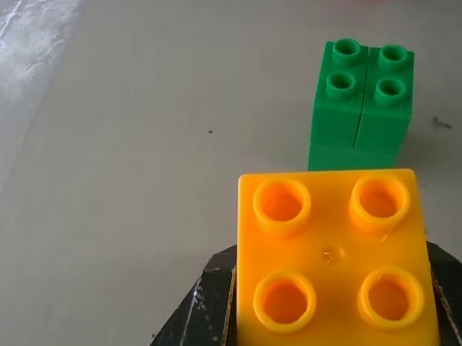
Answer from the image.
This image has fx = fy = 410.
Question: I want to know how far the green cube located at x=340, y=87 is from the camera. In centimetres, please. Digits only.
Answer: 13.5

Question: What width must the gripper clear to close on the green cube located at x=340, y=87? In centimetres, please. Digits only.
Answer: 1.5

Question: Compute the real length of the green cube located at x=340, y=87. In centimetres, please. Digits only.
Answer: 3.6

